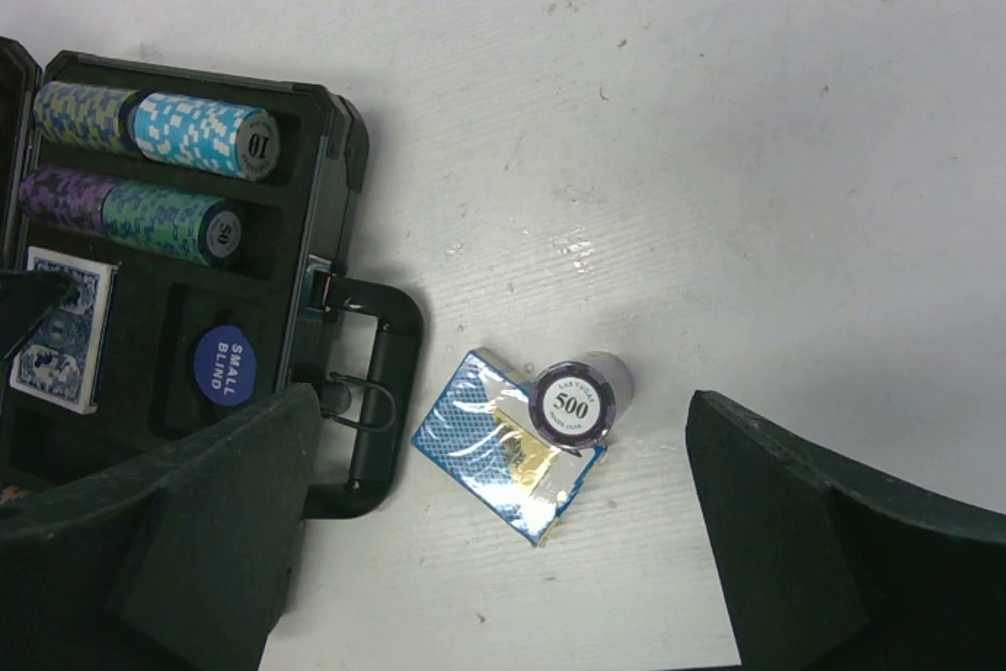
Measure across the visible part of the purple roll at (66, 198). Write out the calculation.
Physical span ≈ 3.4 cm
Opposite edges: (61, 226), (73, 169)
Apparent span = sqrt((73 - 61)^2 + (226 - 169)^2) = 58 px
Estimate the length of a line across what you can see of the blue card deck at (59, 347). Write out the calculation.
Physical span ≈ 8.9 cm
Opposite edges: (52, 401), (72, 257)
Apparent span = sqrt((72 - 52)^2 + (401 - 257)^2) = 145 px
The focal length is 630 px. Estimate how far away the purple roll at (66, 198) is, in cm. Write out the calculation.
Depth = focal length * physical span / apparent span = 630 * 3.4 / 58 = 36.9 cm
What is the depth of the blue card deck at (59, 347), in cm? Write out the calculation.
Depth = focal length * physical span / apparent span = 630 * 8.9 / 145 = 38.7 cm
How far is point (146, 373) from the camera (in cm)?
36.8
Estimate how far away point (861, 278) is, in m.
0.311
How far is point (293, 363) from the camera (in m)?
0.345
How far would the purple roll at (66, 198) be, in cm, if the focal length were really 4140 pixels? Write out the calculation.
Depth = focal length * physical span / apparent span = 4140 * 3.4 / 58 = 242.7 cm
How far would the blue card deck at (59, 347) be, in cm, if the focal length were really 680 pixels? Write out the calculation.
Depth = focal length * physical span / apparent span = 680 * 8.9 / 145 = 41.7 cm
